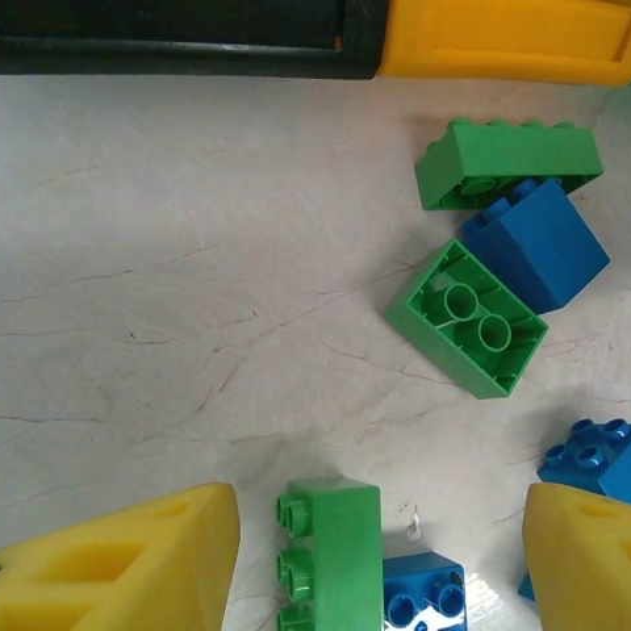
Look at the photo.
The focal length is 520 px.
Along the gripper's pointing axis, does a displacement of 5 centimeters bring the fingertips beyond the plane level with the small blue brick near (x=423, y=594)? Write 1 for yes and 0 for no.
1
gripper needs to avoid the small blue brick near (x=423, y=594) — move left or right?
Left
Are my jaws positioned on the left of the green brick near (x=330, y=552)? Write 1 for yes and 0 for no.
0
